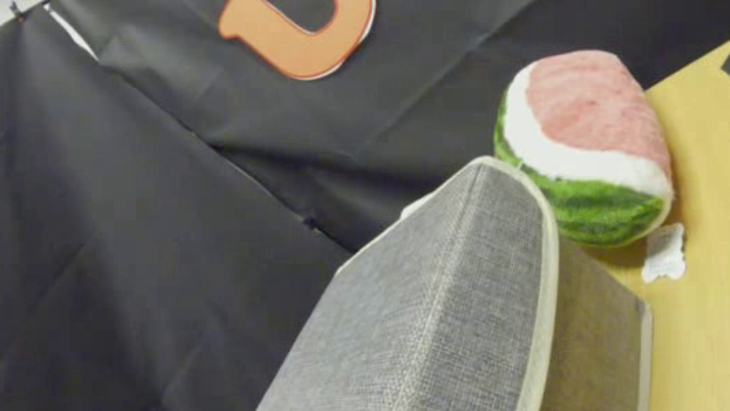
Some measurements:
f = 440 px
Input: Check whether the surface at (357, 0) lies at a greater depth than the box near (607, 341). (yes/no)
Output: yes
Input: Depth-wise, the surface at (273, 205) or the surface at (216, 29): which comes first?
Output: the surface at (216, 29)
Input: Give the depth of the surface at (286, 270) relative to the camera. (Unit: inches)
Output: 37.4 in
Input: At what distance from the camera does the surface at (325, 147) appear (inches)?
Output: 35.2 in
